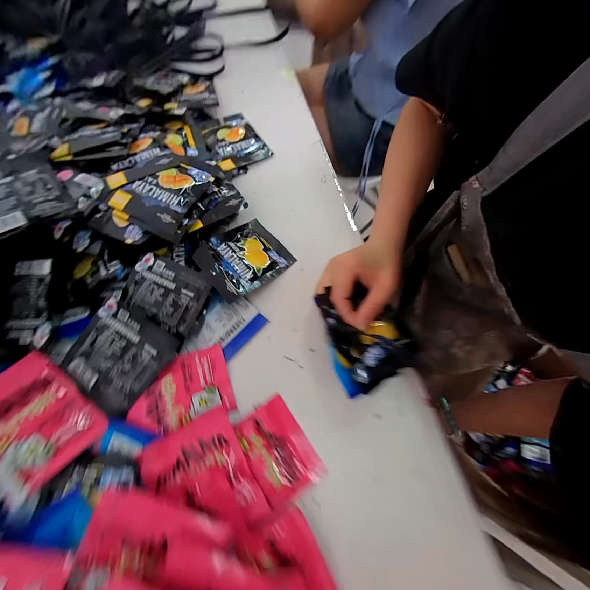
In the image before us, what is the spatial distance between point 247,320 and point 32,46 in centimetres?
62.8

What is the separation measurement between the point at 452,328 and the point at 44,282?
61.2 centimetres

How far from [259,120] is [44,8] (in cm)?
48.6

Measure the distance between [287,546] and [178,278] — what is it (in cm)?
28.2

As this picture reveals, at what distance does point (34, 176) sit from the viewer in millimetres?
274

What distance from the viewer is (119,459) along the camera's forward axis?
0.777ft

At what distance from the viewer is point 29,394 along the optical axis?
24.5cm

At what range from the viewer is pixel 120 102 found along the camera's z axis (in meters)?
0.387

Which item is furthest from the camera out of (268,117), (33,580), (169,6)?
(169,6)

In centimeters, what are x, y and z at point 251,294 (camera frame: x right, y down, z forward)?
(-5.4, 0.0, 30.9)

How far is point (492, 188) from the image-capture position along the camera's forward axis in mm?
243

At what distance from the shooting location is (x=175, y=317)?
0.280m

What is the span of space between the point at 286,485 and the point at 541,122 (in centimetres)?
36.2

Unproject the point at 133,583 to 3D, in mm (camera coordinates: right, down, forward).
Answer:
(-117, 210, 182)

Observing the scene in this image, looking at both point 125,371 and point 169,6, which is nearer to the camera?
point 125,371

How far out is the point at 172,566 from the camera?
7.28 inches

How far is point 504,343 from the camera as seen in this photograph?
1.521 ft

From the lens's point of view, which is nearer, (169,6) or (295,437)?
(295,437)

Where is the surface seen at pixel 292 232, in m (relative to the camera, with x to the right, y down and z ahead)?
(-0.004, -0.086, 0.345)

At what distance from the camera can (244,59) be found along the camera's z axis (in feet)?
1.531

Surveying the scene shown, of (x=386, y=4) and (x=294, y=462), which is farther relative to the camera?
(x=386, y=4)

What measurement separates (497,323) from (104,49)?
0.868 meters

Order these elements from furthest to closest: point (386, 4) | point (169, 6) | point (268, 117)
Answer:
point (169, 6)
point (386, 4)
point (268, 117)
